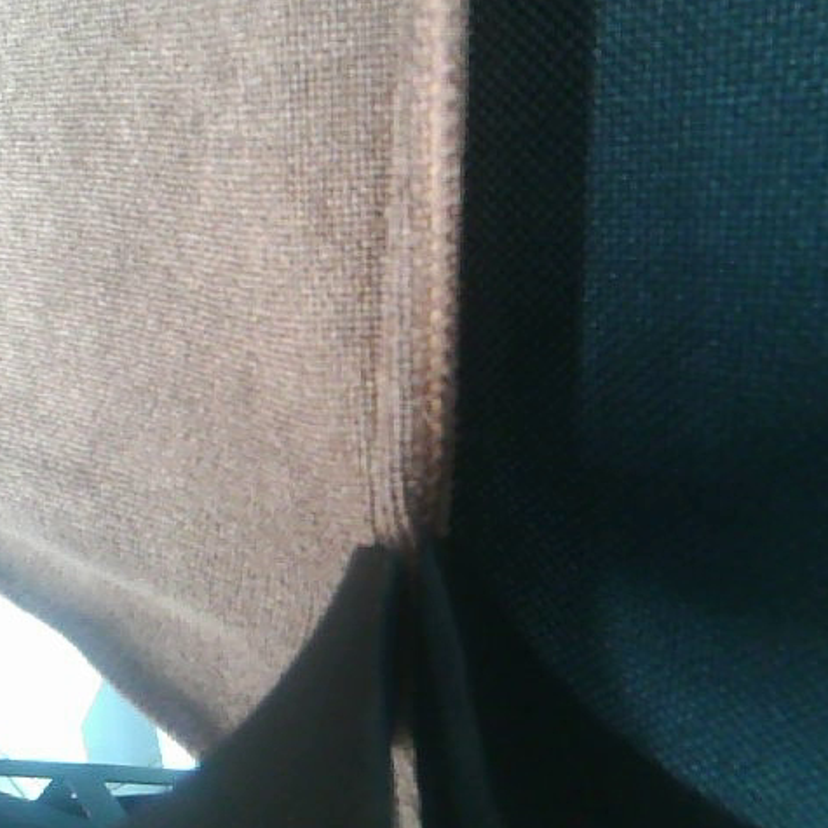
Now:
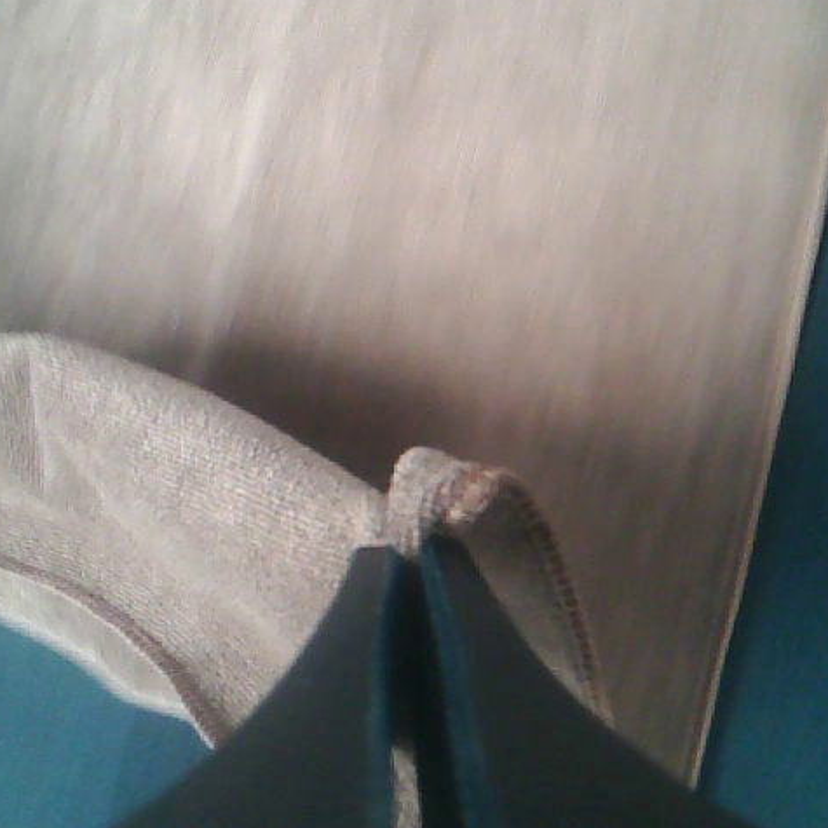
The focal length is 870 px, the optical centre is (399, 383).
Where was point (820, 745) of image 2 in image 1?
out of view
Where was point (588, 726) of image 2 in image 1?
on the gripper
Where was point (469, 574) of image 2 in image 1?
on the gripper
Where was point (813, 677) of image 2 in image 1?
out of view
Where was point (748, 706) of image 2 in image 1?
out of view
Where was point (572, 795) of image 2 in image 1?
on the gripper
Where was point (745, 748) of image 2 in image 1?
out of view
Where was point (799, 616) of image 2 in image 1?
out of view
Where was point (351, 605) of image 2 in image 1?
on the gripper
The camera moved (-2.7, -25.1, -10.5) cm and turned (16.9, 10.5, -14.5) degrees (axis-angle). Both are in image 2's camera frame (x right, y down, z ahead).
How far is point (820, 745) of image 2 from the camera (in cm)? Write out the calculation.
Same point in image 1: out of view, so can't triangulate
Depth by eye ≈ 20.7 cm
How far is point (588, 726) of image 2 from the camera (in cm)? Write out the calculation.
Same point in image 1: it moves with the camera, so can't triangulate
Depth by eye ≈ 7.5 cm
